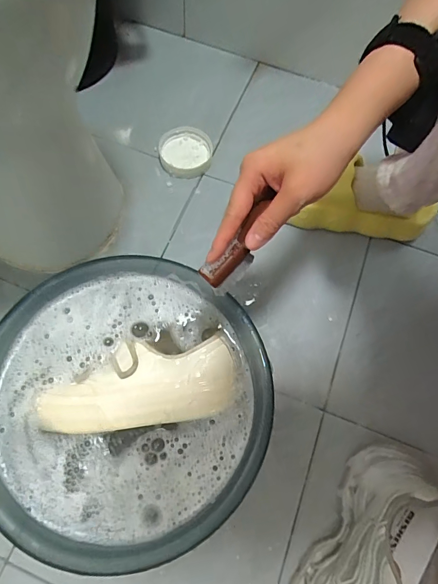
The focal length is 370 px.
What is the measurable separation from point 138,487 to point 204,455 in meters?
0.072

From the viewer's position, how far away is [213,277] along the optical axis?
33.7 centimetres

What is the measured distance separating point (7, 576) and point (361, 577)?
38.7cm

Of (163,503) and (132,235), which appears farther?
(132,235)

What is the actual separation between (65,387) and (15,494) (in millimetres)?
109

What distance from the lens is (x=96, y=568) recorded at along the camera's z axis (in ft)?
1.096

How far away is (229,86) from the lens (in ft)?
2.445

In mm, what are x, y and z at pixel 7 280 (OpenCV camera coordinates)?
(-319, -18, 550)

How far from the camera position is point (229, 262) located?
1.101 feet

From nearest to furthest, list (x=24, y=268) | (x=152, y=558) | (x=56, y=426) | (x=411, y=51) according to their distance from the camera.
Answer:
(x=411, y=51), (x=152, y=558), (x=56, y=426), (x=24, y=268)

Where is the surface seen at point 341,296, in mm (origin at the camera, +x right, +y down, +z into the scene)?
(187, 6, 571)

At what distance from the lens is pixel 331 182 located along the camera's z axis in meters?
0.311

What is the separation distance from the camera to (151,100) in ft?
2.302

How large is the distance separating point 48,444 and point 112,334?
13.1 centimetres

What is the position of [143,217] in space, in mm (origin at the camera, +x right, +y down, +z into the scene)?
(-125, -122, 602)

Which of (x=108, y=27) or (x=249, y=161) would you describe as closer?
(x=249, y=161)

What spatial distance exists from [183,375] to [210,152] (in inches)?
16.40

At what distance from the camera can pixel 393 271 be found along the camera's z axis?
583 mm

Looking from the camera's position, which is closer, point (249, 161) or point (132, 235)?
point (249, 161)

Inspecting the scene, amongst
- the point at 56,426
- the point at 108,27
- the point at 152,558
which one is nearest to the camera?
the point at 152,558

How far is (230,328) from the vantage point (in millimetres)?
443

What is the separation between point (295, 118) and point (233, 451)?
633 millimetres

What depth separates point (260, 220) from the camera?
0.320 metres
